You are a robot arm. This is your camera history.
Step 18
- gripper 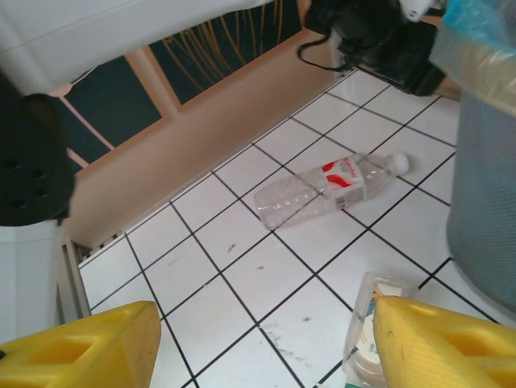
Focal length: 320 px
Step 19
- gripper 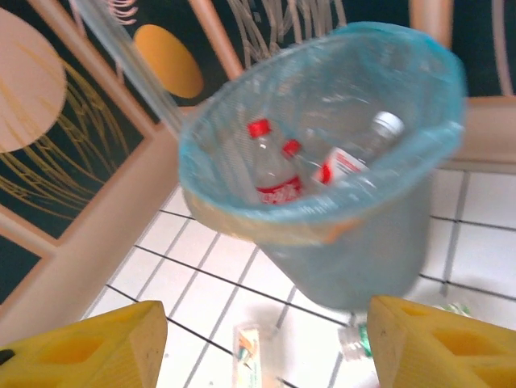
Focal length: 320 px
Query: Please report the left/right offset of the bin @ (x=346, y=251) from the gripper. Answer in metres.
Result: 0.08m right
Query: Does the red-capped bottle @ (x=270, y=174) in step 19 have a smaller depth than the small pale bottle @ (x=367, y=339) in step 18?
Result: no
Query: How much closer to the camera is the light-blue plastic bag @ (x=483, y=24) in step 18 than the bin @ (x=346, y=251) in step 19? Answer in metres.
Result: 0.11m
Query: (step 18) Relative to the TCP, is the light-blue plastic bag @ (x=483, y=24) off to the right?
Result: yes
